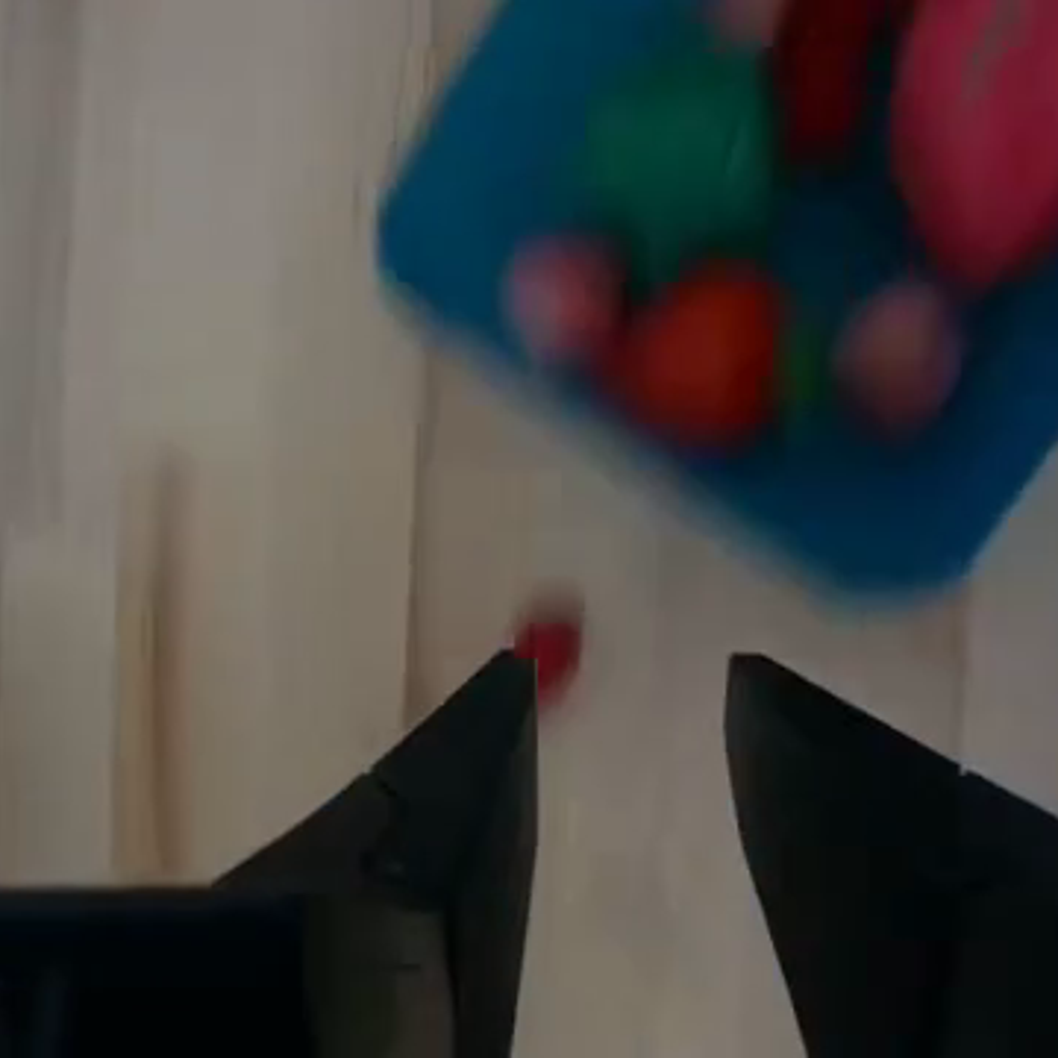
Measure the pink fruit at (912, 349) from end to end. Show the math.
Physical span: about 2.9 cm
Edge pixels: (855, 407), (952, 309)
Span in the image = sqrt((952 - 855)^2 + (407 - 309)^2) = 138 px
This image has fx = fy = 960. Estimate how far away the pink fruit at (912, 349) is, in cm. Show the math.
Depth = focal length * physical span / span in the image = 960 * 2.9 / 138 = 20.2 cm
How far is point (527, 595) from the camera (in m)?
0.248
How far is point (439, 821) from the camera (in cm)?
6.7
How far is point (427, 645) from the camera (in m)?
0.255
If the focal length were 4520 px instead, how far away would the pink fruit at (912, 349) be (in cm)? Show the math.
Depth = focal length * physical span / span in the image = 4520 * 2.9 / 138 = 95.0 cm
